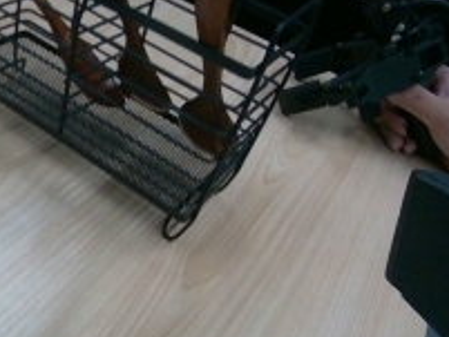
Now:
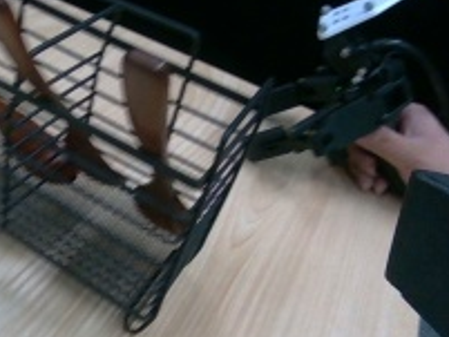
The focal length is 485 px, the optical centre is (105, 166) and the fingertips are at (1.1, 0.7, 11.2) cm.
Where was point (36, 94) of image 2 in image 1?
out of view
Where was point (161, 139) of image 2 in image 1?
[220, 33]
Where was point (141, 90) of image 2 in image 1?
out of view
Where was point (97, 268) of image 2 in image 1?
[144, 179]
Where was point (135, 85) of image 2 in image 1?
out of view
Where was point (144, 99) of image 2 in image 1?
out of view
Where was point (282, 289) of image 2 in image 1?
[310, 221]
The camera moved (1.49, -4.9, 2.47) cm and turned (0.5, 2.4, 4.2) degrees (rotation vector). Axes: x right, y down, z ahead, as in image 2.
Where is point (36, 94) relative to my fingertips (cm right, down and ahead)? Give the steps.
Match in image 1: out of view, so can't triangulate
Depth ≈ 21.0 cm
Right of the camera = (x − centre x) × depth ÷ focal length = (36 − 105) × 21.0 ÷ 485 = -3.0 cm
Down from the camera = (y − centre y) × depth ÷ focal length = (94 − 166) × 21.0 ÷ 485 = -3.1 cm
Offset = (right, down, depth) − fingertips = (-3.0, -3.1, 21.0) − (1.1, 0.7, 11.2) = (-4.1, -3.8, 9.8) cm
Between the fingers? no
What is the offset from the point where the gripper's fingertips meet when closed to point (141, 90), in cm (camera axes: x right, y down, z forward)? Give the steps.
Match in image 1: out of view, so can't triangulate
Depth ≈ 15.5 cm
Right of the camera = (x − centre x) × depth ÷ focal length = (141 − 105) × 15.5 ÷ 485 = 1.2 cm
Down from the camera = (y − centre y) × depth ÷ focal length = (90 − 166) × 15.5 ÷ 485 = -2.4 cm
Offset = (right, down, depth) − fingertips = (1.2, -2.4, 15.5) − (1.1, 0.7, 11.2) = (0.1, -3.1, 4.3) cm
Between the fingers? no
